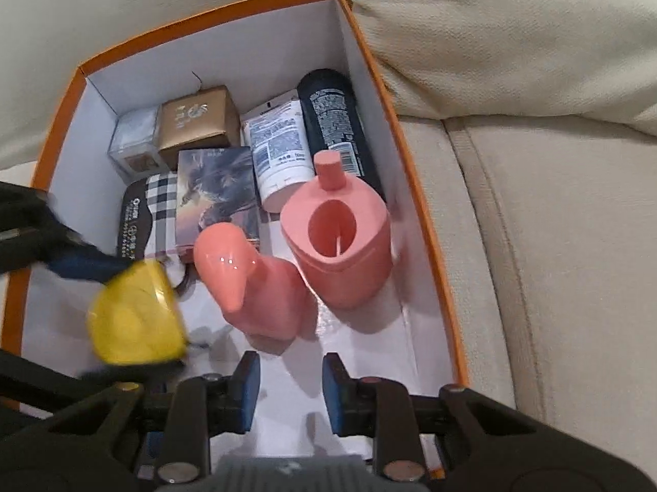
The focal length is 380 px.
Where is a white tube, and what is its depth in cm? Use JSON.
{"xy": [278, 155], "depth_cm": 25.5}
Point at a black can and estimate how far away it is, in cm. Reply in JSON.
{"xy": [334, 125], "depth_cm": 24.6}
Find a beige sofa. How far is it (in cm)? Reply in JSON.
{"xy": [580, 232], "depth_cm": 20.1}
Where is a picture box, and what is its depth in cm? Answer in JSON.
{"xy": [217, 192], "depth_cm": 24.6}
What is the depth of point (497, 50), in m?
0.204
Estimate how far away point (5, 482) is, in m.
0.044
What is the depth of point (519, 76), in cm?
21.1
